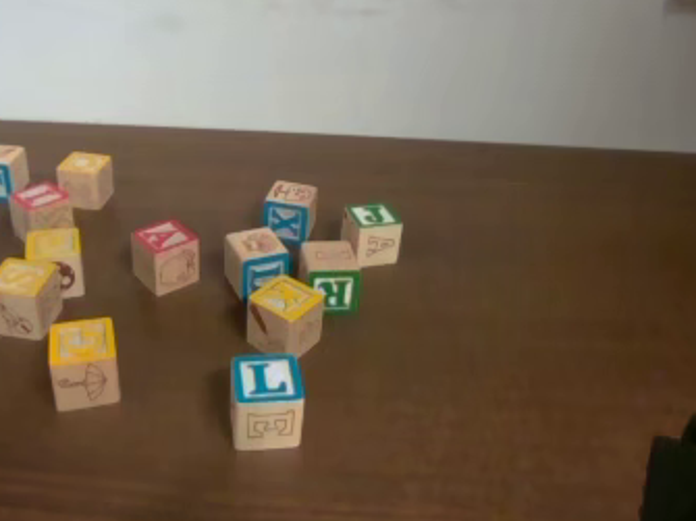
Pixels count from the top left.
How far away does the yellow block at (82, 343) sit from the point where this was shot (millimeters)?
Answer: Maybe 324 millimeters.
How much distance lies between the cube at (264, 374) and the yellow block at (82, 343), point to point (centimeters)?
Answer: Best guess: 9.0 centimeters.
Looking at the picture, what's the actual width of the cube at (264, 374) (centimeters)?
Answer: It's about 3.1 centimeters across.
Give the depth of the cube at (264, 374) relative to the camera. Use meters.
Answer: The depth is 0.310 meters.
